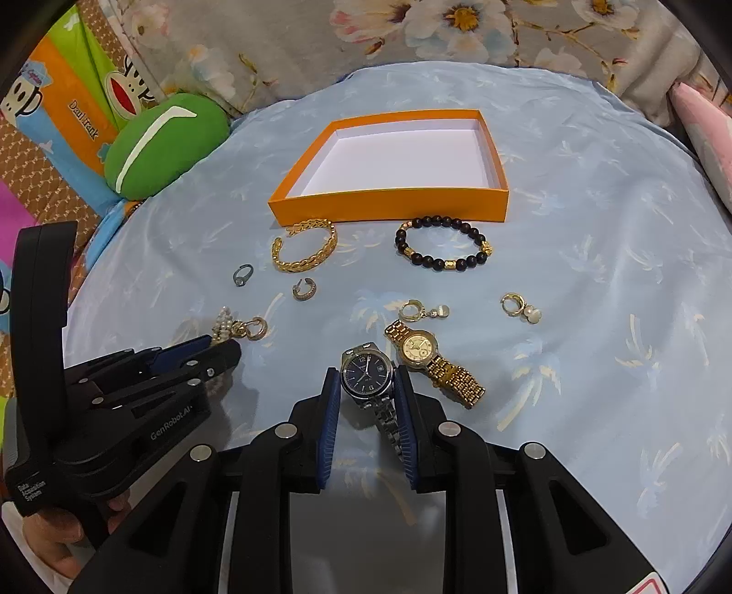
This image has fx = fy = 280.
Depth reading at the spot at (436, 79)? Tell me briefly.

Approximately 38.3 centimeters.

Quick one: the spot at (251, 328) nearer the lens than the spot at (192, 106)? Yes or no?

Yes.

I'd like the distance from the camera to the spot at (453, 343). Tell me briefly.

The depth is 15.9 centimeters.

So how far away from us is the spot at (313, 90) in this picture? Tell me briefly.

Close to 51.3 centimeters.

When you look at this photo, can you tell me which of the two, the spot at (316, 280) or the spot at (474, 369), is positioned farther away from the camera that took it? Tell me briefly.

The spot at (316, 280) is further.

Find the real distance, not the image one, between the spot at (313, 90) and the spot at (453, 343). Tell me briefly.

About 66.1 centimeters, straight-line.

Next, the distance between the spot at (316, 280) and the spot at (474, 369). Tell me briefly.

approx 12.8 centimeters

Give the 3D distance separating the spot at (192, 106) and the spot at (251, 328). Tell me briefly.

Just about 69.9 centimeters.

